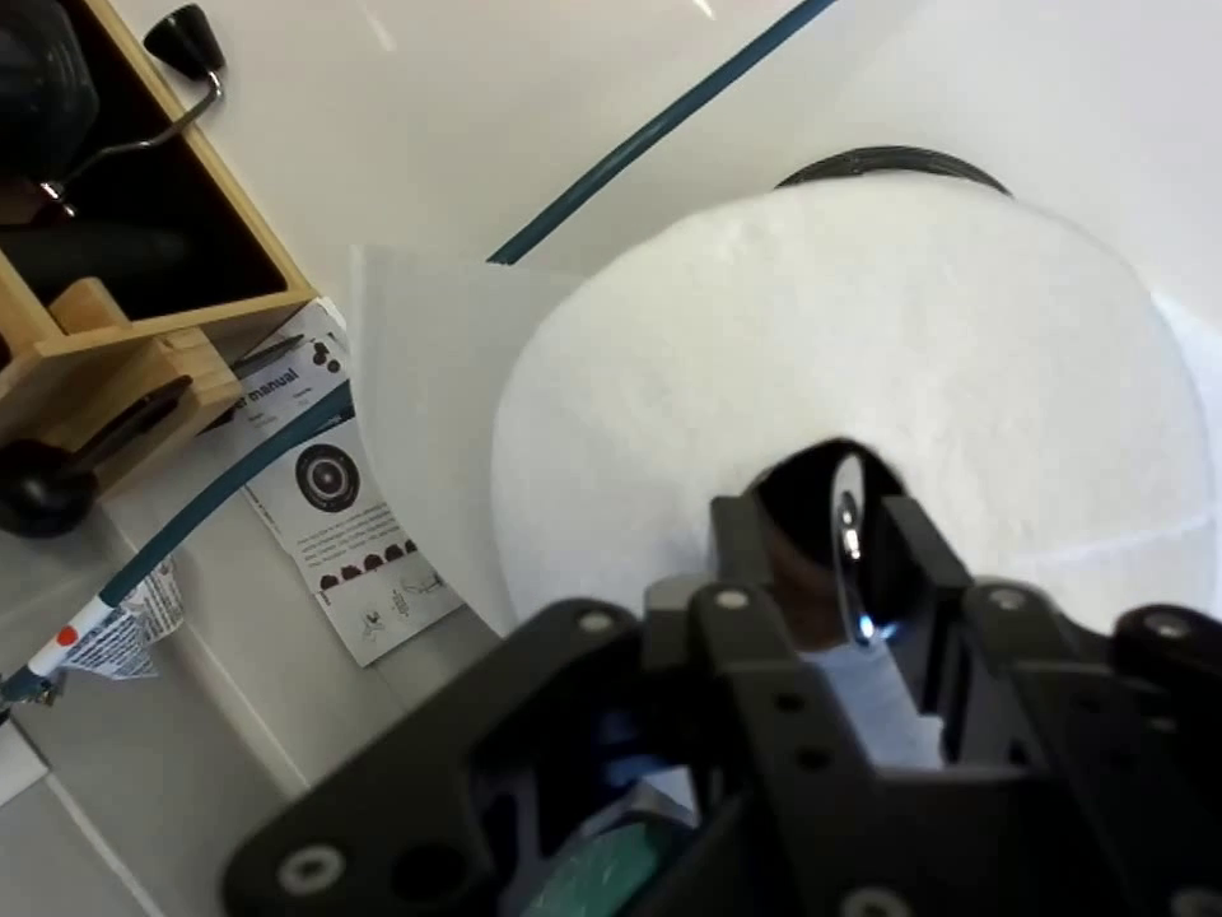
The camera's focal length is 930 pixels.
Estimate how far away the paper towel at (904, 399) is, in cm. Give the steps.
True size ≈ 13.5 cm
Edges: (505, 390), (1197, 406)
Apparent size = √((1197 − 505)² + (406 − 390)²) = 692 px
Depth = focal length × true size / apparent size = 930 × 13.5 / 692 = 18.1 cm
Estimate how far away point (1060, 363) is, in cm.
17.1
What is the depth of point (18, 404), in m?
0.412
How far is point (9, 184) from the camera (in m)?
0.526
